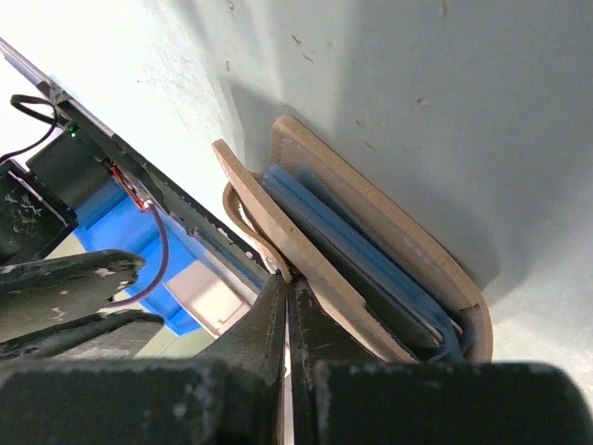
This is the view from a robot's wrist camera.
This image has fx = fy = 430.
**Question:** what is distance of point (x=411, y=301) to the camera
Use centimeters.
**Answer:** About 9.3 centimeters

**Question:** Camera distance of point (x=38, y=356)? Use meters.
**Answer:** About 0.100 meters

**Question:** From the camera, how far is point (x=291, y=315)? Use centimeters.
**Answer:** About 10.5 centimeters

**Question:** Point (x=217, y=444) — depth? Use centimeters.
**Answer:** About 3.1 centimeters

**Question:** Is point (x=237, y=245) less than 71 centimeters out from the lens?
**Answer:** Yep

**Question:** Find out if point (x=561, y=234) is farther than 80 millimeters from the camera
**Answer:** Nope

